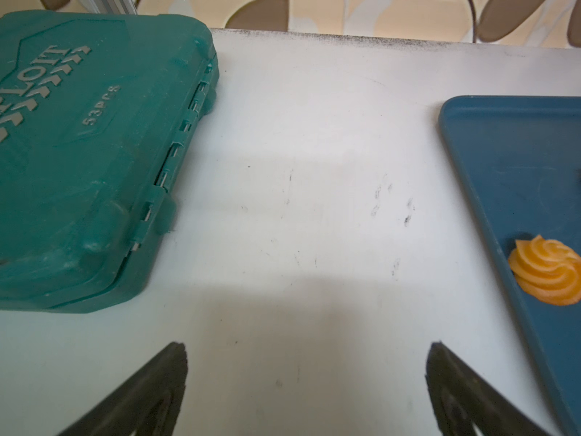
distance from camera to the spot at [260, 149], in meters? The camera is 0.214 meters from the spot at [260, 149].
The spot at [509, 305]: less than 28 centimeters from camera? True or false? True.
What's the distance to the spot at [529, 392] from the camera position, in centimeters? Approximately 11.7 centimeters.
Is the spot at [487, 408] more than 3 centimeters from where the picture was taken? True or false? True.
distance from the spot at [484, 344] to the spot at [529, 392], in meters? Best guess: 0.026 meters.
